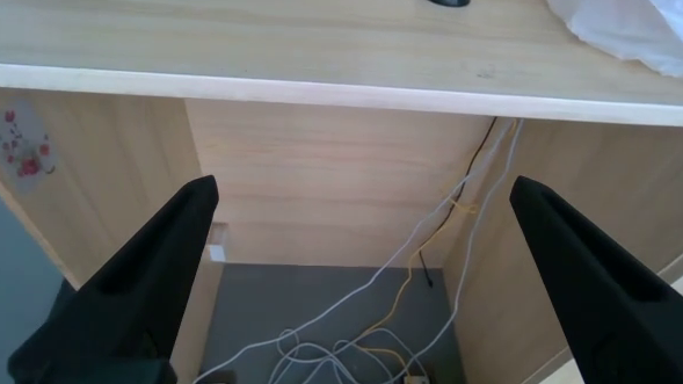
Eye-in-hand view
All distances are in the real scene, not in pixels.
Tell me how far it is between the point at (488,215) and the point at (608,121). 28.4 in
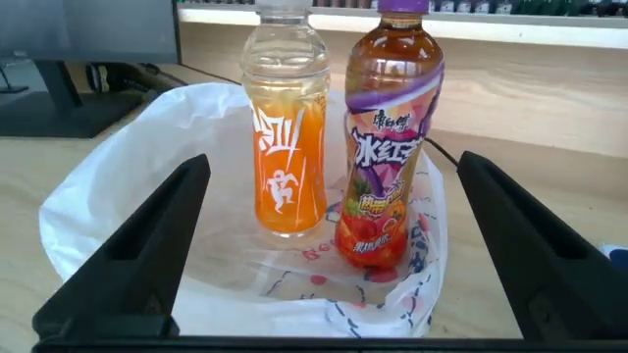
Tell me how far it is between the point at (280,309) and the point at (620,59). 20.8 in
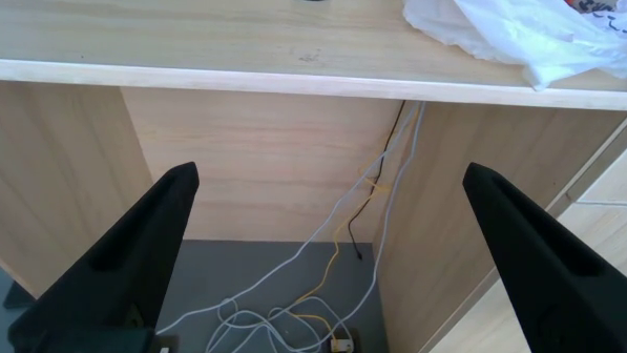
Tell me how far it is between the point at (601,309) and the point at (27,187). 29.3 in
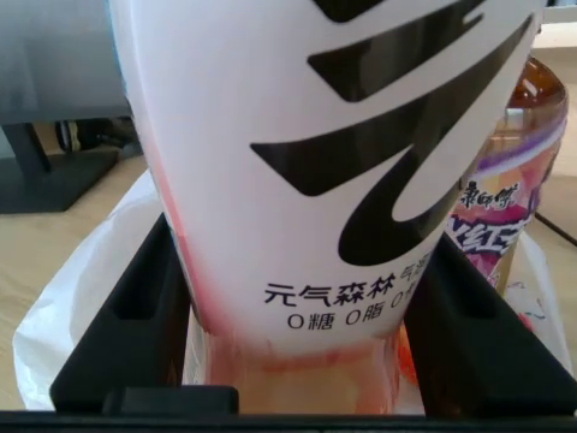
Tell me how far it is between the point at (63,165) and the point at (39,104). 5.3 in
